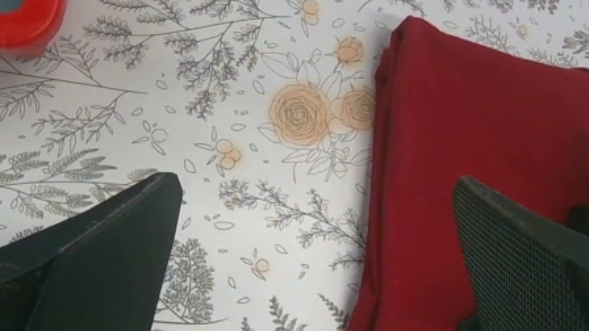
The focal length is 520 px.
forward gripper travel left to the red plastic basket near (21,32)	7.5 centimeters
the red plastic basket left/right from fingers	left 11.6 centimeters
the red cloth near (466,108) lateral position vs fingertips	right 9.6 centimeters
